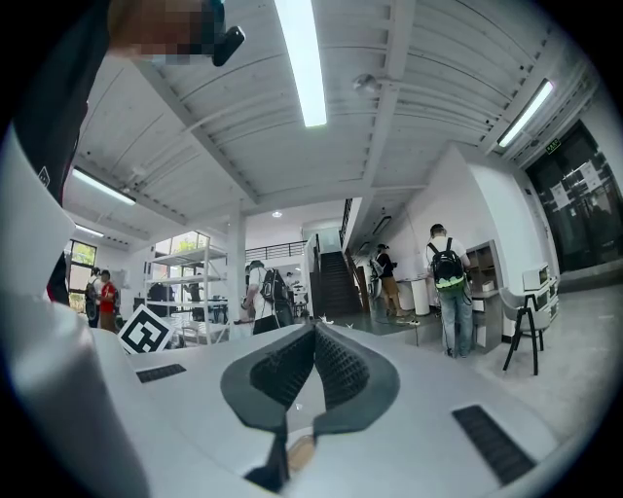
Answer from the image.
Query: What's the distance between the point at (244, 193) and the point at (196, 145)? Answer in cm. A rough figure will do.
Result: Around 106 centimeters, point to point.
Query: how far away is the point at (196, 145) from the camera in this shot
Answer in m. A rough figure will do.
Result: Depth: 1.23 meters.
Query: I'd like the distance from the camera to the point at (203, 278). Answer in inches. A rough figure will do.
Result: 76 inches or so.
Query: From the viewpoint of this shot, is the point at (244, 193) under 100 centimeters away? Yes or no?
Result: no
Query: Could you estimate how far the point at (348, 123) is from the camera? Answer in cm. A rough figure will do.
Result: The camera is 145 centimeters from the point at (348, 123).
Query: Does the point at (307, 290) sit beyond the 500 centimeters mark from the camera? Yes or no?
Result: no
